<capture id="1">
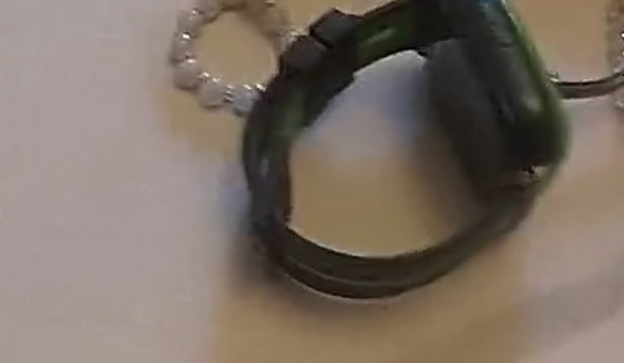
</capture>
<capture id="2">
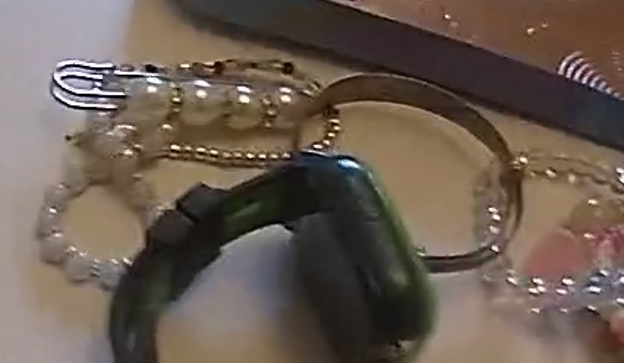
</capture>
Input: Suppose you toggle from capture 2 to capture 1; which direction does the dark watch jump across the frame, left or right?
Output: right
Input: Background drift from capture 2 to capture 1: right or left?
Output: right
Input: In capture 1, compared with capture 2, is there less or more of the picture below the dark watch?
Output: more
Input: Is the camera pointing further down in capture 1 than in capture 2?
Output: yes
